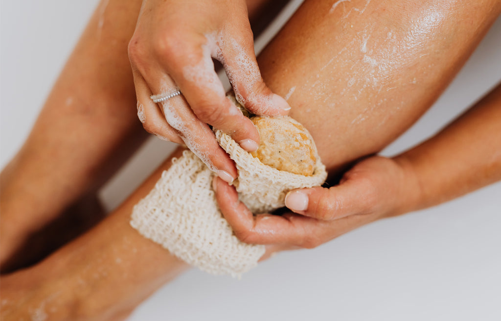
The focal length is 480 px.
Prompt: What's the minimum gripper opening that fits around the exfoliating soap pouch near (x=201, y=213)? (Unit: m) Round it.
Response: around 0.09 m

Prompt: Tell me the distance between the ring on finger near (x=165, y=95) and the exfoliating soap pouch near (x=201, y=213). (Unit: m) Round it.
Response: around 0.09 m

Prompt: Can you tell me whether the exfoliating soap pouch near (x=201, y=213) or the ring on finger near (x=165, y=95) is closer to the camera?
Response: the ring on finger

